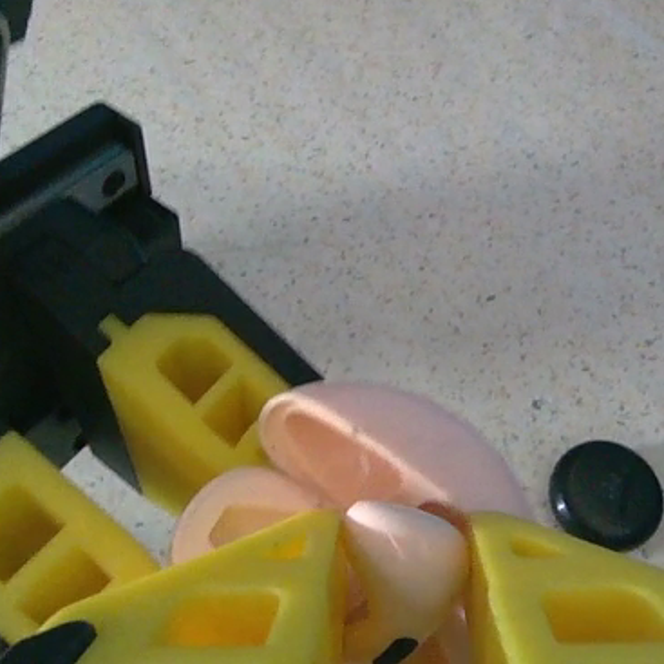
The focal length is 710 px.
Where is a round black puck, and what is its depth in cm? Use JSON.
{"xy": [603, 485], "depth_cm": 30.6}
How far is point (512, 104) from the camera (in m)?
0.47
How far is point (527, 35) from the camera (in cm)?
51.7
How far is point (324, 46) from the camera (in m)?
0.50
